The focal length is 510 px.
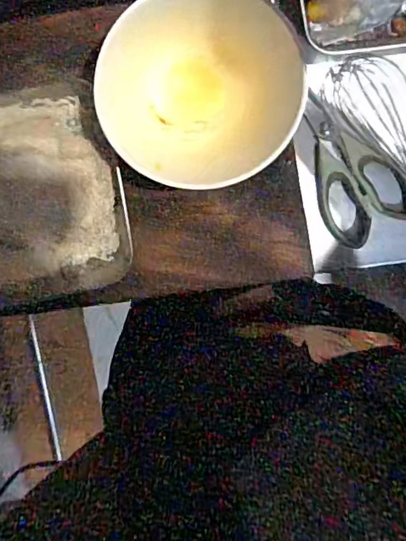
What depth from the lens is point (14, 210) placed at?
48.1cm

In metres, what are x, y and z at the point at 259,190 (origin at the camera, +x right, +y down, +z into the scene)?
(0.054, -0.085, 0.496)

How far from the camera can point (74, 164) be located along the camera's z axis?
18.59 inches

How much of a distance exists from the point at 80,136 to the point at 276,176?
19.7 centimetres

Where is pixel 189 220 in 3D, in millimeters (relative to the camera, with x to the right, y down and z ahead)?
(-15, -56, 504)

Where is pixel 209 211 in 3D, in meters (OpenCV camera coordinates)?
(0.005, -0.066, 0.503)

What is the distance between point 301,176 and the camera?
524 mm

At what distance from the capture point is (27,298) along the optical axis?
1.652 ft

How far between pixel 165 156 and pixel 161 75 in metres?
0.085

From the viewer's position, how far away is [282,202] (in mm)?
501

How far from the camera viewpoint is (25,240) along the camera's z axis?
490mm

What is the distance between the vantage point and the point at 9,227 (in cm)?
48.6

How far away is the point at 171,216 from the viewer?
50.1 cm

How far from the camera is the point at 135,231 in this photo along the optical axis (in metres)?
0.500

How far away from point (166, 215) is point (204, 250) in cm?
5.2

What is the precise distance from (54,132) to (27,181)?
54mm

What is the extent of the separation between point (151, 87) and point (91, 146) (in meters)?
0.082

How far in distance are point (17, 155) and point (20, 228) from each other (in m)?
0.070
